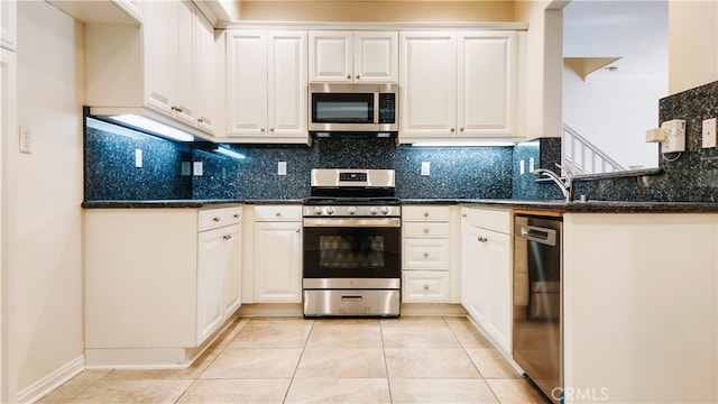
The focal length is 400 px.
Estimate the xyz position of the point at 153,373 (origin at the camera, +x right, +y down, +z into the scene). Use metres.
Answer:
(-1.03, 0.86, 2.00)

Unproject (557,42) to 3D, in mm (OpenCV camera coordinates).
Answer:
(1417, -1144, 2842)

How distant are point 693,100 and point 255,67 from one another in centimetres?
274

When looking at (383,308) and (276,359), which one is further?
(383,308)

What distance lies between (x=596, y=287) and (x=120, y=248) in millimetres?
2128

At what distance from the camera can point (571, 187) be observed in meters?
2.45

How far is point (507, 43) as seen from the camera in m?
3.16

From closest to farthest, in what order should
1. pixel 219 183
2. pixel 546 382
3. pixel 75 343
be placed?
1. pixel 546 382
2. pixel 75 343
3. pixel 219 183

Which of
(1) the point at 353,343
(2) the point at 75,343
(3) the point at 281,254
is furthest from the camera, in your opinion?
(3) the point at 281,254

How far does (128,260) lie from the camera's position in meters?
2.01

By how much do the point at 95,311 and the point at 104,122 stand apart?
1002mm

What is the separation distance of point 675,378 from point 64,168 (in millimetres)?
2687

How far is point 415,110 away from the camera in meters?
3.17

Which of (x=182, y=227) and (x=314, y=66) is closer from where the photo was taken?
(x=182, y=227)

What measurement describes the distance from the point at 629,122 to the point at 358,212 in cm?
614

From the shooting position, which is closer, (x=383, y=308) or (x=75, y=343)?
(x=75, y=343)

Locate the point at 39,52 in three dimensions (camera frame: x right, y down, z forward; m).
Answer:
(-1.39, -0.65, 1.73)

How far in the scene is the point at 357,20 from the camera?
338 cm

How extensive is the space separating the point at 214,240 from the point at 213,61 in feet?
5.03

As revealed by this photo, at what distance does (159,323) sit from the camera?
203 centimetres

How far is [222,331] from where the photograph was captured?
104 inches

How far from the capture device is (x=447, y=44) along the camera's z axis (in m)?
3.17

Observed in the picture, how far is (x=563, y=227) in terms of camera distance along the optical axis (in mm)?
1427
